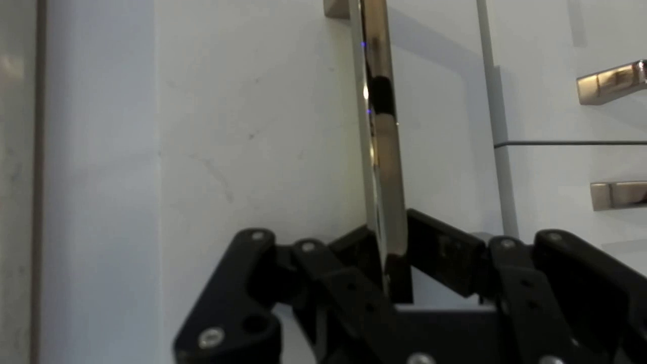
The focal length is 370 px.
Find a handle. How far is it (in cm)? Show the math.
Position in the image: (607, 85)
Edges: (609, 69), (617, 98)
Apparent span = √((617 − 609)² + (98 − 69)²) = 30 px
True span ≈ 1.6 cm
Depth = focal length × true span / apparent span = 370 × 1.6 / 30 = 19.7 cm
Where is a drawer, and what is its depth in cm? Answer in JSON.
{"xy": [556, 41], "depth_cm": 21.1}
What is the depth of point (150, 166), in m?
0.144
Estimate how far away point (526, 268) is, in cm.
10.6
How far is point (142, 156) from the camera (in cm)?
14.4
